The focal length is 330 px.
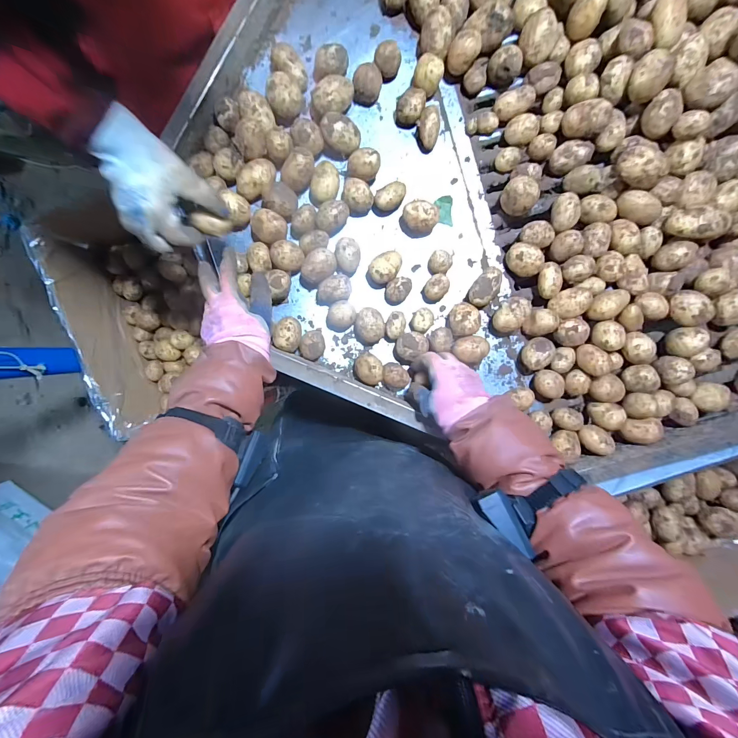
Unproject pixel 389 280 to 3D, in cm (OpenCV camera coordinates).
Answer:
(3.1, -13.6, 51.1)

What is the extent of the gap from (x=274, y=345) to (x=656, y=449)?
1.975 feet

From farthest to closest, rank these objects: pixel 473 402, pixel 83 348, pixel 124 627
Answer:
pixel 83 348 → pixel 473 402 → pixel 124 627

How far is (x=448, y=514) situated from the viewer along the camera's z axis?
9.36 inches

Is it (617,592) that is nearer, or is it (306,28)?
(617,592)

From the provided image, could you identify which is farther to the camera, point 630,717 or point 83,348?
point 83,348

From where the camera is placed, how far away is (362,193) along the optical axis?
49.6 centimetres

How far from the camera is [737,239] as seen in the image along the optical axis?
0.512 metres

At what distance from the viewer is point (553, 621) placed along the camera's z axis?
18.7 centimetres

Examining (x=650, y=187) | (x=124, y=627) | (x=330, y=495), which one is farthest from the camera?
(x=650, y=187)

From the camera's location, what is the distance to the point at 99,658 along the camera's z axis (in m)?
0.165

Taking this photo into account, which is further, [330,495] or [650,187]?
[650,187]

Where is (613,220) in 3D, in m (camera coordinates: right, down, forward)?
(0.377, -0.228, 0.516)

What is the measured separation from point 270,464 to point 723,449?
0.684 metres

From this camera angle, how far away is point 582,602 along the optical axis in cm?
29.6

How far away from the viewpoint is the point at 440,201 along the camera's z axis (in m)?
0.526

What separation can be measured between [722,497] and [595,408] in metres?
0.447

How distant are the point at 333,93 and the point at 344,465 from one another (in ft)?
1.693

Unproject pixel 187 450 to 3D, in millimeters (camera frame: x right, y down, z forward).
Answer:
(-174, 79, 323)

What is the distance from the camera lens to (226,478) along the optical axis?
0.356 metres

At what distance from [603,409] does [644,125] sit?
1.345ft

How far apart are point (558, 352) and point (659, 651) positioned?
0.381 meters

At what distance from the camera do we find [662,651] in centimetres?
22.5
